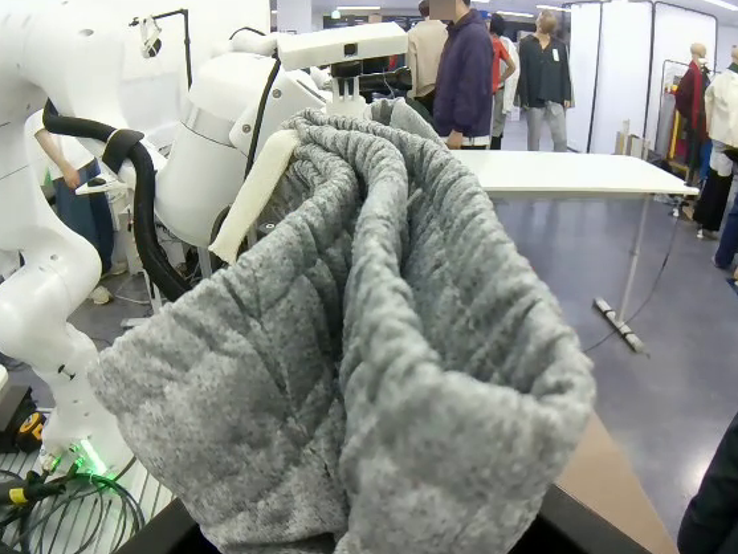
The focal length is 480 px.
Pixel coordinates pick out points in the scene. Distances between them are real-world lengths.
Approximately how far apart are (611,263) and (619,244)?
37.1 centimetres

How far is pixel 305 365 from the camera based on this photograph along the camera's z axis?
8.5cm

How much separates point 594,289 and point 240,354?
2.96 metres

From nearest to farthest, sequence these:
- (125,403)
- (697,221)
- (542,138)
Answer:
1. (125,403)
2. (697,221)
3. (542,138)

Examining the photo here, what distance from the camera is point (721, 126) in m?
2.86

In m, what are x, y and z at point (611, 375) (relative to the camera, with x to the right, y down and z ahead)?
(1.118, 0.458, 2.001)

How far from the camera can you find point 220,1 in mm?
3272

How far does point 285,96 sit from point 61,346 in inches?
21.77

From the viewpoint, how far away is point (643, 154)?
4140 millimetres

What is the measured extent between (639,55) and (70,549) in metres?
5.62

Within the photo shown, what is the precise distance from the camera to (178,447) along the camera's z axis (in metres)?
0.07

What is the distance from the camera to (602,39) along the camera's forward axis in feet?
15.18

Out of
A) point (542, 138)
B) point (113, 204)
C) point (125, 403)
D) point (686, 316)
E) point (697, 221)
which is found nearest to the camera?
point (125, 403)

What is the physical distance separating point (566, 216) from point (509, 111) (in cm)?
111.5

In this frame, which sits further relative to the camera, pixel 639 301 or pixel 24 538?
pixel 639 301

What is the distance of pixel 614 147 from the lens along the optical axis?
15.533 feet

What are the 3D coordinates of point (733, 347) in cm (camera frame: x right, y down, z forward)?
(196.8, 38.6, 205.8)

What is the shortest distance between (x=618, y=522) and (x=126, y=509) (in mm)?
723

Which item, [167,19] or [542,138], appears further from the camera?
[542,138]

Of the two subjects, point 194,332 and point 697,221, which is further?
point 697,221

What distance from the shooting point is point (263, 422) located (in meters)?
0.08

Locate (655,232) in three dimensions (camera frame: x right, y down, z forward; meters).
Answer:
(2.313, -0.362, 3.413)

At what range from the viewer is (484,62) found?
90.62 inches
